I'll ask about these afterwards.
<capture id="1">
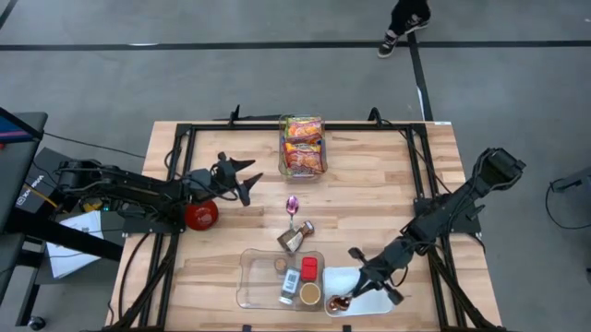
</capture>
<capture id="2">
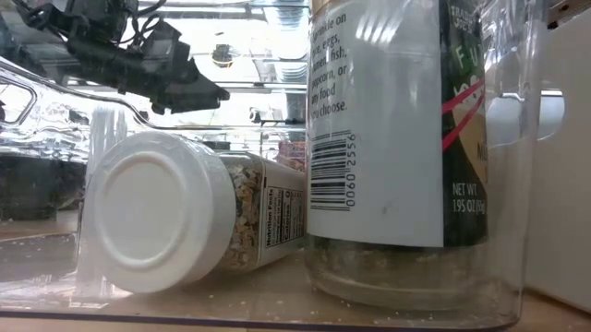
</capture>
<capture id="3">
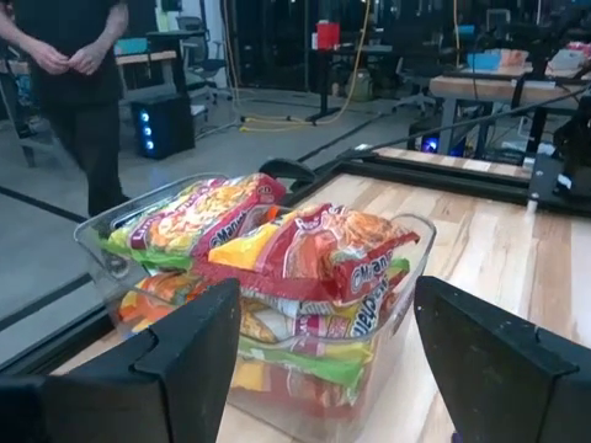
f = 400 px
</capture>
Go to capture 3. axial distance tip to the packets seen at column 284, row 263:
128 mm.
